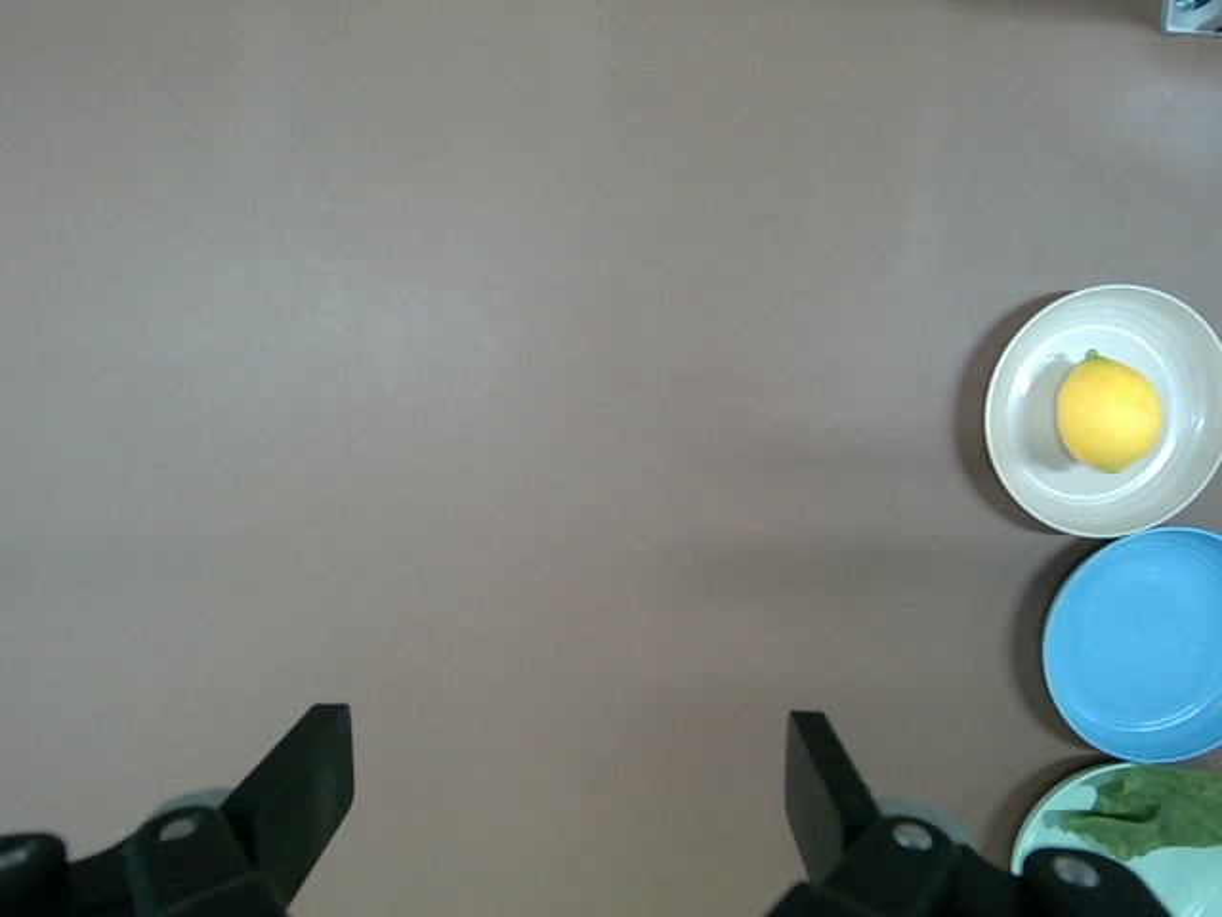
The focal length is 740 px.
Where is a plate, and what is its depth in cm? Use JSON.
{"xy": [1138, 325], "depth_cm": 57.7}
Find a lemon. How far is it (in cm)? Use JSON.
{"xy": [1110, 411], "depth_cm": 53.8}
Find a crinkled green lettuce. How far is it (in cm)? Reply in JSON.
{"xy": [1152, 807], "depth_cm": 61.4}
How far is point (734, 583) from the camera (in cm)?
60.5
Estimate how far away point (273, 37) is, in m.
0.554
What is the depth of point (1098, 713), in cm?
61.2
